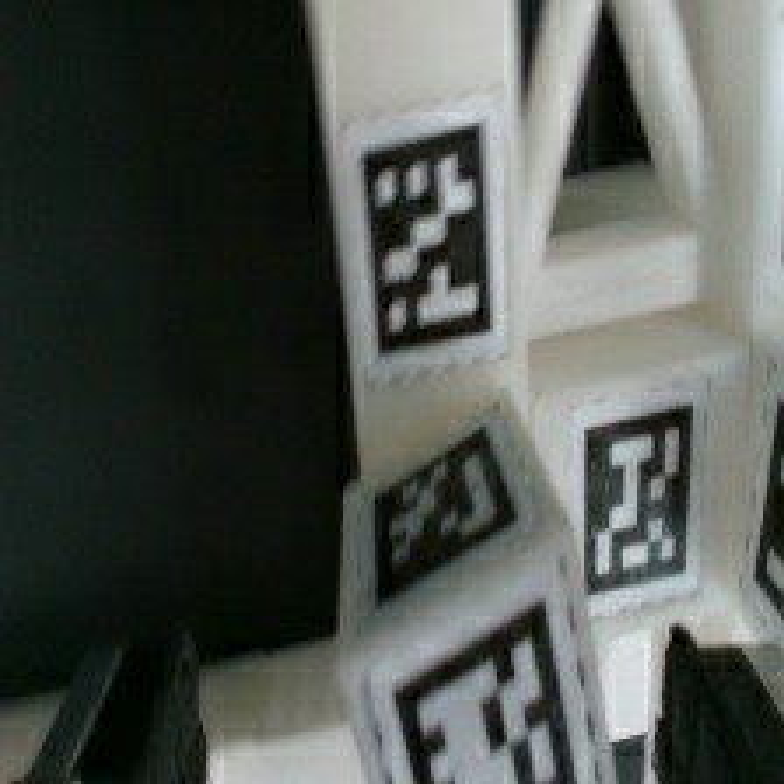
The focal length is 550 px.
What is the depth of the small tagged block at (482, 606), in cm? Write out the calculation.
Physical size ≈ 3.2 cm
Opposite edges: (339, 632), (577, 590)
Apparent size = √((577 − 339)² + (632 − 590)²) = 242 px
Distance from the camera = focal length × physical size ÷ apparent size = 550 × 3.2 ÷ 242 = 7.3 cm
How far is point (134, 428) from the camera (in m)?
0.197
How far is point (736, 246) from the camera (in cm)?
9.9
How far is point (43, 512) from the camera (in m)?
0.200
